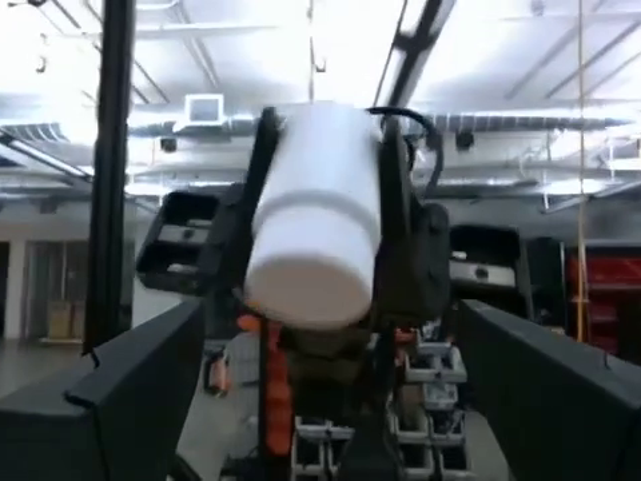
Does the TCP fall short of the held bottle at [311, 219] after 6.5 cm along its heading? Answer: nope
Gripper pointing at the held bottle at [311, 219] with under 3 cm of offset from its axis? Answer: yep
